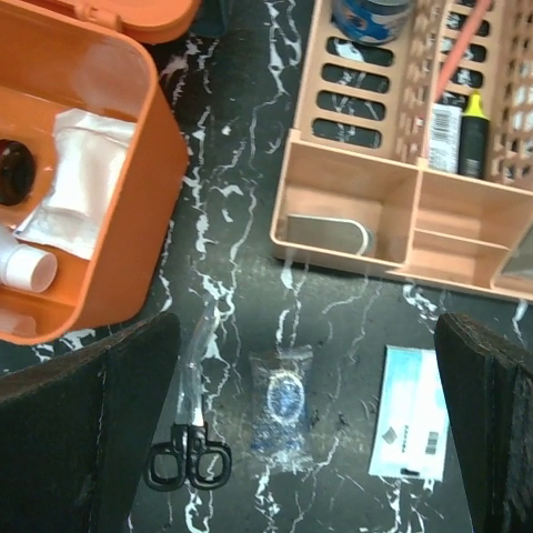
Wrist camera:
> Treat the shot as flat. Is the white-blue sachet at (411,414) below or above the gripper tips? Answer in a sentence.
The white-blue sachet at (411,414) appears below the gripper tips in the shot.
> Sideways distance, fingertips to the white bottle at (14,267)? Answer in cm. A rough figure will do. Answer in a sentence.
The left/right displacement of the white bottle at (14,267) relative to the tool tip is 19 centimetres left.
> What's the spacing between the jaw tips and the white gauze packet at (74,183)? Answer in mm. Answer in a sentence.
The gap from the gripper tips to the white gauze packet at (74,183) is around 228 millimetres.
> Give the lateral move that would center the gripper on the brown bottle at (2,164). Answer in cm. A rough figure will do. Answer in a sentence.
To line the gripper up with the brown bottle at (2,164), it needs to move 20 centimetres left.
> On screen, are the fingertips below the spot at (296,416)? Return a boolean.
False.
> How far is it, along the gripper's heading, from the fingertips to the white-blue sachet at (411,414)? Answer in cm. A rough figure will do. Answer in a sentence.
Measured along the approach axis, the fingertips are short of the white-blue sachet at (411,414) by 5 centimetres.
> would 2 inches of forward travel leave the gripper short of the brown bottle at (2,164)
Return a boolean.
True
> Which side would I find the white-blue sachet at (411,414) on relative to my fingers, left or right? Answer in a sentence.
To grasp the white-blue sachet at (411,414), the jaws have to slide right.
